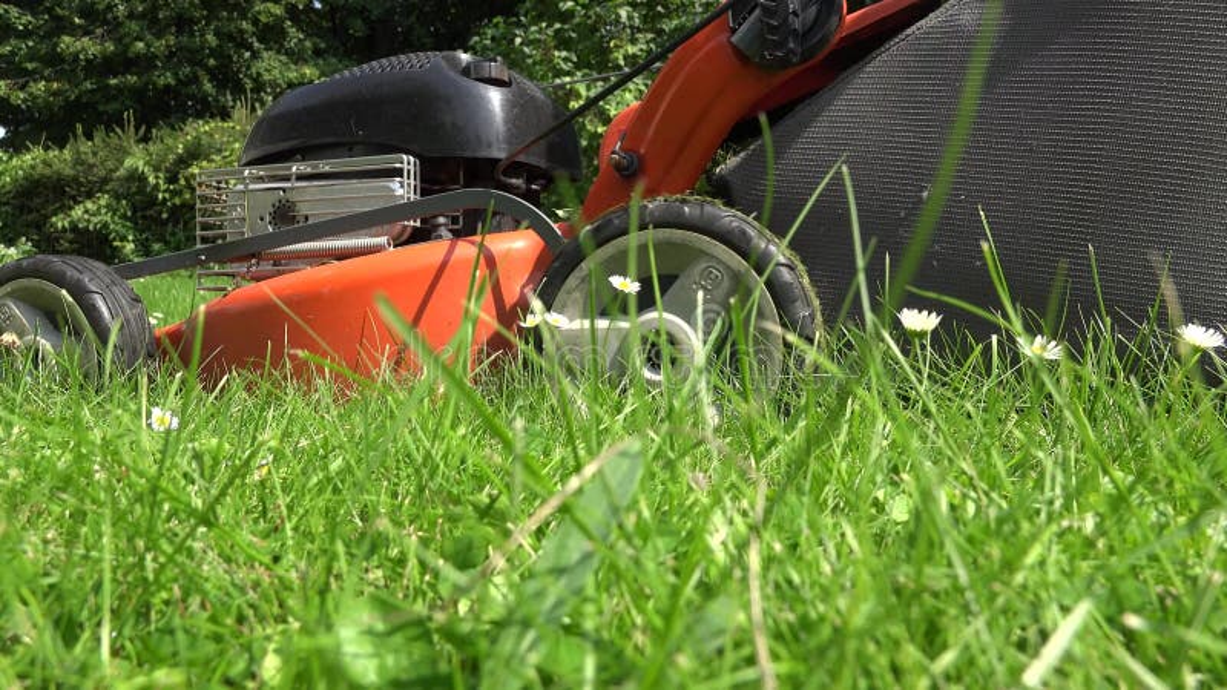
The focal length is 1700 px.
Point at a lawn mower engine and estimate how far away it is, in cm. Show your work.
Pixel: (381, 160)
Opposite edges: (197, 218), (559, 108)
Span in pixels = √((559 - 197)² + (218 - 108)²) = 378 px
True span ≈ 33.5 cm
Distance from the camera = focal length × true span / span in pixels = 1700 × 33.5 / 378 = 150.7 cm
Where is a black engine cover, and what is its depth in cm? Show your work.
Pixel: (417, 114)
Opposite edges: (258, 120), (562, 114)
Span in pixels = √((562 - 258)² + (120 - 114)²) = 304 px
True span ≈ 26.7 cm
Distance from the camera = focal length × true span / span in pixels = 1700 × 26.7 / 304 = 149.3 cm
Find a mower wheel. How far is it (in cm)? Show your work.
Pixel: (675, 295)
Opposite edges: (537, 292), (816, 301)
Span in pixels = √((816 - 537)² + (301 - 292)²) = 279 px
True span ≈ 20.1 cm
Distance from the camera = focal length × true span / span in pixels = 1700 × 20.1 / 279 = 122.5 cm
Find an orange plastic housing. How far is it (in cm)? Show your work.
Pixel: (356, 316)
Opposite edges: (163, 350), (543, 270)
Span in pixels = √((543 - 163)² + (350 - 270)²) = 388 px
True span ≈ 31.0 cm
Distance from the camera = focal length × true span / span in pixels = 1700 × 31.0 / 388 = 135.8 cm
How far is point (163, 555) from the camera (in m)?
0.88
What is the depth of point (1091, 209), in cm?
118.6
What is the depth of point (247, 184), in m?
1.56
